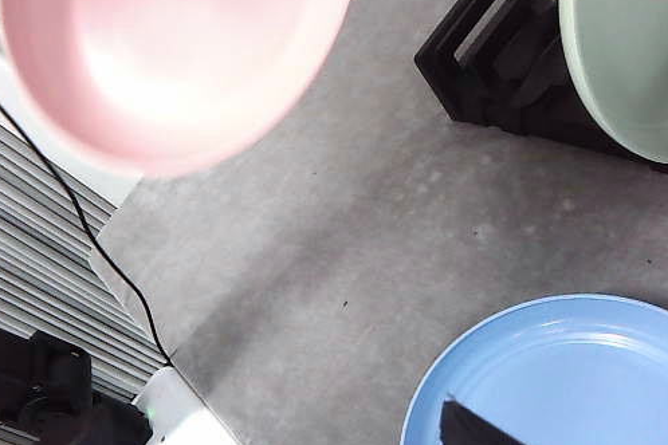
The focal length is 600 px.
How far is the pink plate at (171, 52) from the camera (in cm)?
31.0
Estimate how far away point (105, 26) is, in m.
0.325
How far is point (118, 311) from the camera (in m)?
1.746
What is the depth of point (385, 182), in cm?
56.9
